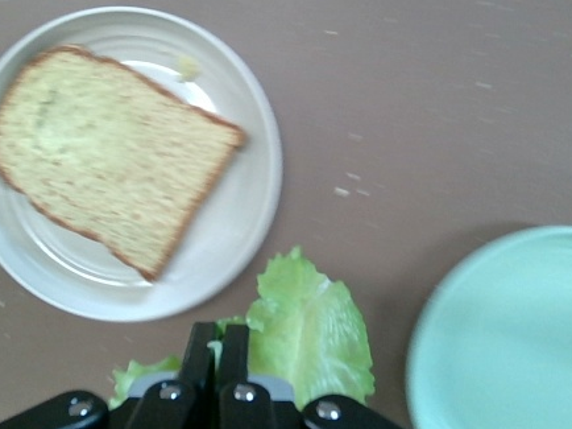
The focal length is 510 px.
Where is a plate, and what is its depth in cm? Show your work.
Position in the image: (63, 267)
Edge pixels: (121, 7), (121, 321)
Size in the image = 321 - 7 = 314 px
Physical size ~ 19.8 cm
Distance = focal length * physical size / size in the image = 510 * 19.8 / 314 = 32.2 cm
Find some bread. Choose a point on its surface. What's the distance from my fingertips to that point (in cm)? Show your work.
Where the fingertips would meet: at (223, 356), depth ~ 16.4 cm
Bread: at (108, 153), depth ~ 32.5 cm
Forward = object depth - fingertip depth = 32.5 - 16.4 = 16.1 cm
Right of the fingertips ~ -8.3 cm
Down from the fingertips ~ -7.0 cm
Total distance = sqrt(forward**2 + right**2 + down**2) = sqrt(16.1**2 + (-8.3)**2 + (-7.0)**2) = 19.4 cm
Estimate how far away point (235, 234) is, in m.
0.336
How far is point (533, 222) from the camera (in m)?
0.348
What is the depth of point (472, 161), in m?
0.347
